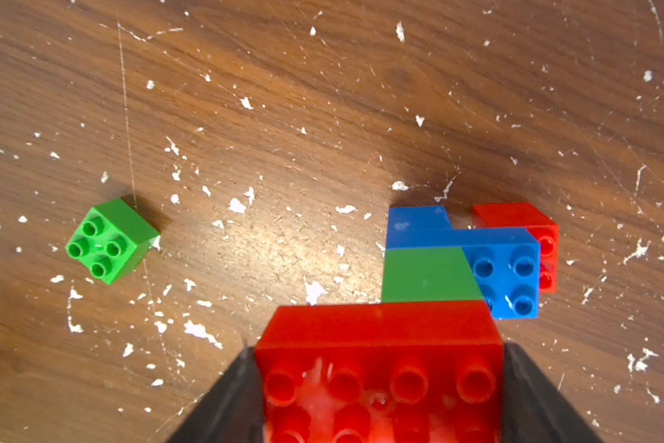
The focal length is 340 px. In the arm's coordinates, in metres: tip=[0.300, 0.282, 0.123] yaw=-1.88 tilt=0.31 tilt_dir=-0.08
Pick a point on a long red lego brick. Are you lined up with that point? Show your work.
Long red lego brick: pixel (383, 378)
Where the gripper would land: (373, 369)
Error right in the picture ≈ 0.003 m
Error up in the picture ≈ 0.006 m, ignoring height (the point only appears below the landing spot because of the viewpoint)
Picture right, in the arm's axes = (cos(yaw), sin(yaw)) = (cos(-1.88), sin(-1.88)) = (-0.304, -0.953)
Picture up, in the arm's axes = (-sin(yaw), cos(yaw)) = (0.953, -0.304)
Move = error right × picture right + error up × picture up = 0.003 × (-0.304, -0.953) + 0.006 × (0.953, -0.304) = (0.005, -0.005) m
Goal = tip + move = (0.300, 0.282) + (0.005, -0.005) = (0.305, 0.277) m
Distance to move = √(0.005² + (-0.005)²) = 0.007 m
Lined up (within 0.02 m)? 0.007 < 0.02, so yes
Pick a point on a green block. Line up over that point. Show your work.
Green block: pixel (110, 243)
Where the gripper would land: (373, 369)
Error right in the picture ≈ -0.153 m
Error up in the picture ≈ -0.002 m
Picture right, in the arm's axes = (cos(yaw), sin(yaw)) = (cos(-1.88), sin(-1.88)) = (-0.304, -0.953)
Picture up, in the arm's axes = (-sin(yaw), cos(yaw)) = (0.953, -0.304)
Move = error right × picture right + error up × picture up = -0.153 × (-0.304, -0.953) + (-0.002) × (0.953, -0.304) = (0.045, 0.146) m
Goal = tip + move = (0.300, 0.282) + (0.045, 0.146) = (0.345, 0.428) m
Distance to move = √(0.045² + 0.146²) = 0.153 m
Lined up before the move (within 0.02 m)? 0.153 ≥ 0.02, so no
